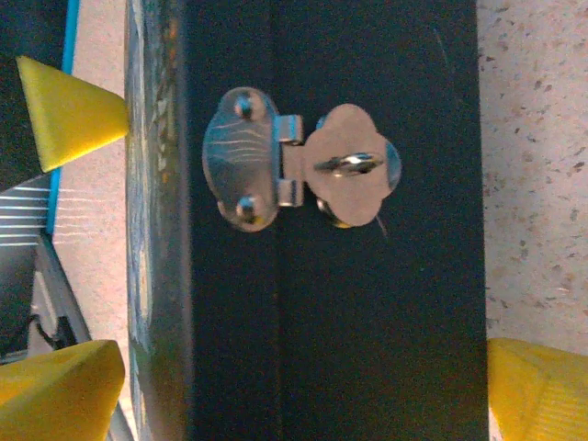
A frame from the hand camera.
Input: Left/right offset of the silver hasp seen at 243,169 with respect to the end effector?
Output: 0.010 metres left
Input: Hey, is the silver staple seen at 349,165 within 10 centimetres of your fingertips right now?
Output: Yes
